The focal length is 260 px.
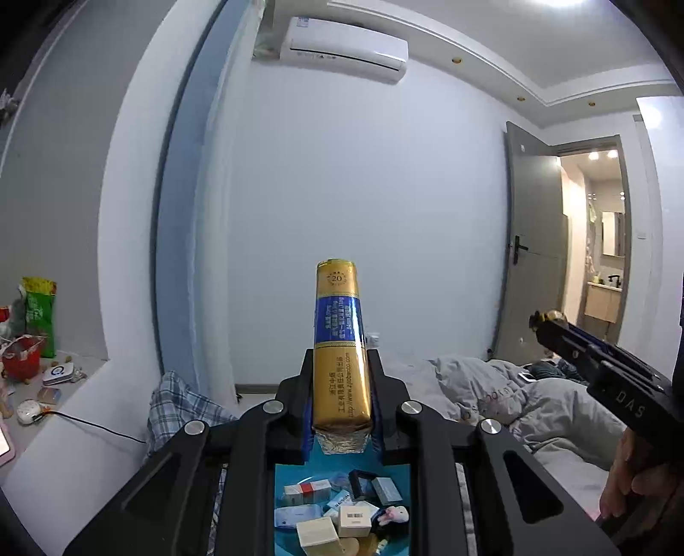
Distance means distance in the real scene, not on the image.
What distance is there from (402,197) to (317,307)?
1.57 m

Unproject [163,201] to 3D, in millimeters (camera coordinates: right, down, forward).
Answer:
(-591, -290, 690)

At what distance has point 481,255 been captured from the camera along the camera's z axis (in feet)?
5.80

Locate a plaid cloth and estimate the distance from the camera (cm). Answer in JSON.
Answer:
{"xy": [180, 406], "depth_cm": 46.4}

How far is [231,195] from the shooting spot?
1.28m

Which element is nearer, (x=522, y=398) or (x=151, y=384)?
(x=522, y=398)

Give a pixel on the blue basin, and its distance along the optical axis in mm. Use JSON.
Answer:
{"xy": [288, 471], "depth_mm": 436}

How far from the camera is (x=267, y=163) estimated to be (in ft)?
4.26

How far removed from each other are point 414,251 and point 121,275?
1537 mm

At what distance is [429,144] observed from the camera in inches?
59.72

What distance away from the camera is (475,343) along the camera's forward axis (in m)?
1.91

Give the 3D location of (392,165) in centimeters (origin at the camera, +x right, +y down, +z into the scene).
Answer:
(31.2, -76.4, 148.0)

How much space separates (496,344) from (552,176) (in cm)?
172.4

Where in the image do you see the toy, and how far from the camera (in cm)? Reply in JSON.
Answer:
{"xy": [556, 316], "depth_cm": 14.4}

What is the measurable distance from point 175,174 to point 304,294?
965 millimetres

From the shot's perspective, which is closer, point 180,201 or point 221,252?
point 180,201

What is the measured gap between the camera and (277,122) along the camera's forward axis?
1263 mm

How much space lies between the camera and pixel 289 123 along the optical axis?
1281 mm

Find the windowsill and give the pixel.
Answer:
(65,388)

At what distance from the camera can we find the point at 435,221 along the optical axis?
1.62 meters

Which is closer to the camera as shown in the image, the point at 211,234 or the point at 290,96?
the point at 211,234

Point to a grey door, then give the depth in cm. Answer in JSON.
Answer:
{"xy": [535, 256], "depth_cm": 179.7}
